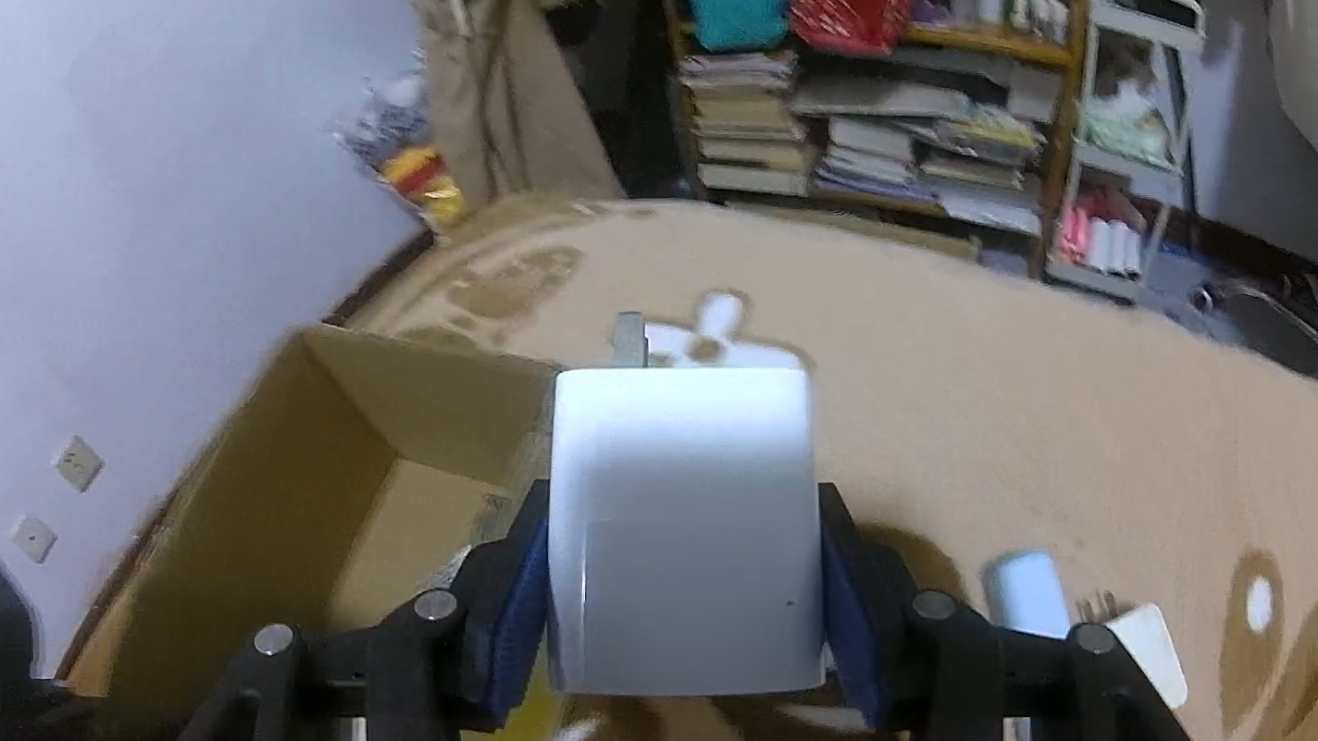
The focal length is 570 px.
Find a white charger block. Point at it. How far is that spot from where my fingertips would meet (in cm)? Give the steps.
Where the fingertips would meet: at (686, 507), depth: about 12.9 cm
White charger block: at (686, 531), depth: about 9.7 cm
Forward = object depth - fingertip depth = 9.7 - 12.9 = -3.2 cm
Right of the fingertips: about 0.0 cm
Down from the fingertips: about -0.4 cm
Total distance = sqrt(forward^2 + right^2 + down^2) = sqrt((-3.2)^2 + 0.0^2 + (-0.4)^2) = 3.2 cm
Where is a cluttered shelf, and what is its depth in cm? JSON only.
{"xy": [880, 41], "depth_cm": 69.2}
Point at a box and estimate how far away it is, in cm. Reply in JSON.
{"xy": [334, 438], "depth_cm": 23.3}
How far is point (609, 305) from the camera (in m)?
0.365
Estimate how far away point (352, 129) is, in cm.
88.9
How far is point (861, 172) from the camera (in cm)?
94.0
